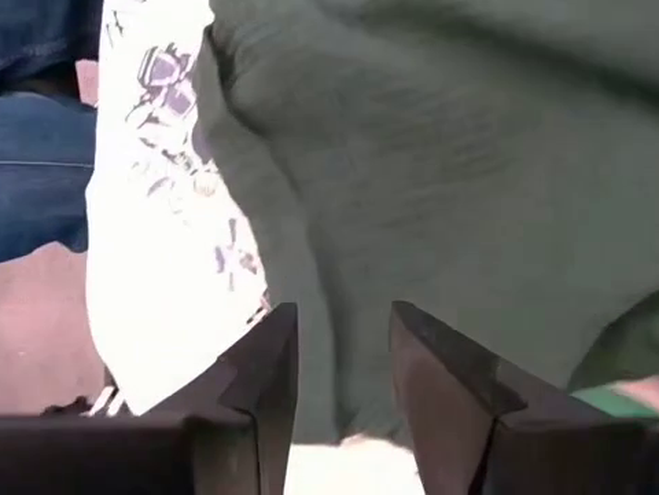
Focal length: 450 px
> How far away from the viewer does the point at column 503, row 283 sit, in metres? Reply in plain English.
The depth of the point at column 503, row 283 is 0.205 metres.
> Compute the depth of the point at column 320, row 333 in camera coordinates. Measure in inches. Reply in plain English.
Looking through the camera, the point at column 320, row 333 is about 9.0 inches away.
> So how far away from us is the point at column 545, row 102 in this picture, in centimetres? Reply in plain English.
The point at column 545, row 102 lies at roughly 19.7 centimetres from the camera.
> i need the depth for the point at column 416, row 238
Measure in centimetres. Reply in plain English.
The distance from the camera to the point at column 416, row 238 is 21.9 centimetres.
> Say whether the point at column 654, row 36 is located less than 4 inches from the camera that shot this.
no
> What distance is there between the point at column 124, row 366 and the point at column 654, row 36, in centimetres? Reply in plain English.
As the crow flies, the point at column 124, row 366 to the point at column 654, row 36 is 30.1 centimetres.
